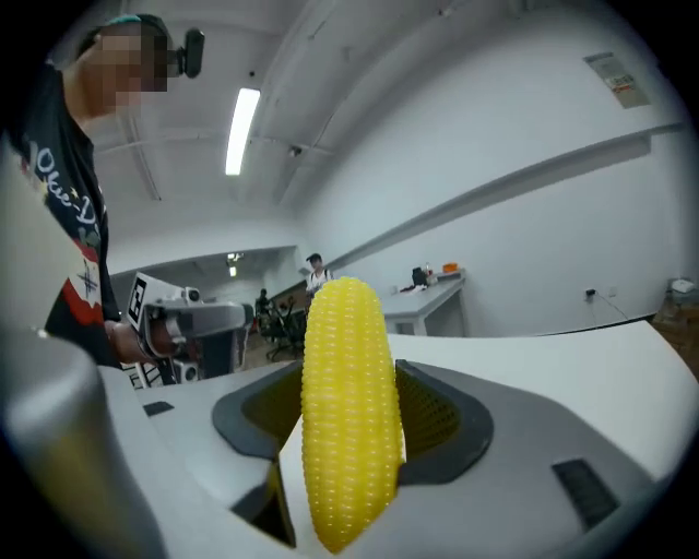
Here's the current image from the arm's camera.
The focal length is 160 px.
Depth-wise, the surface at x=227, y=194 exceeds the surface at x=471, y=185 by one hundred fifty centimetres.
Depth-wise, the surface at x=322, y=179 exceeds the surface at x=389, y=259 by fifty-one centimetres.
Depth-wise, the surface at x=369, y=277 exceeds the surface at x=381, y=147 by seventy-eight centimetres.
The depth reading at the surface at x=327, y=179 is two hundred fifty-three centimetres.
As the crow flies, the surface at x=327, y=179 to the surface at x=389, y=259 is one hundred seventy-four centimetres.
